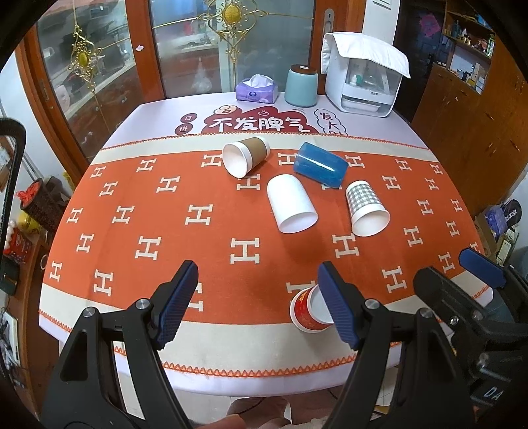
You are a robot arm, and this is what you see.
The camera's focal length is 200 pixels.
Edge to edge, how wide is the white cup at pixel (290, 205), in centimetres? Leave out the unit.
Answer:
6.5
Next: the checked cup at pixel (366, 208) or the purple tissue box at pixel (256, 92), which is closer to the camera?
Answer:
checked cup
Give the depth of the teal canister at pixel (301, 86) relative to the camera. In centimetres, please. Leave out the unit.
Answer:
57.3
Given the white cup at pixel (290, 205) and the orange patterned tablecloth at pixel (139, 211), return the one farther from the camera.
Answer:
orange patterned tablecloth
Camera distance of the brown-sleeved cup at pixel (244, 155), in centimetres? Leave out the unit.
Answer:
37.3
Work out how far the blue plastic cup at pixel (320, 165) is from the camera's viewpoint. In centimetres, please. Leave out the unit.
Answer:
38.6
